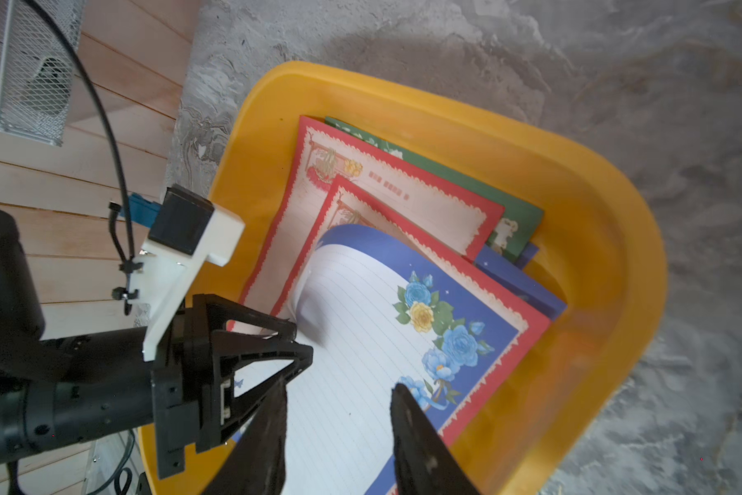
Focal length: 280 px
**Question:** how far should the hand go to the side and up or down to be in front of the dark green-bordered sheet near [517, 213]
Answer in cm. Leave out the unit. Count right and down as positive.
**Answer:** 10.0, -3.1

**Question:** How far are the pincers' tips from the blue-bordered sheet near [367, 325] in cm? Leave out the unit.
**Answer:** 11.5

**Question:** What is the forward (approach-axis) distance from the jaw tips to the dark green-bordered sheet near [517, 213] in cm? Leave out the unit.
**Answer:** 8.7

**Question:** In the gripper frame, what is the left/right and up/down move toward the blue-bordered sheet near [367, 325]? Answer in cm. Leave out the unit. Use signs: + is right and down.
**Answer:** 1.8, 5.7

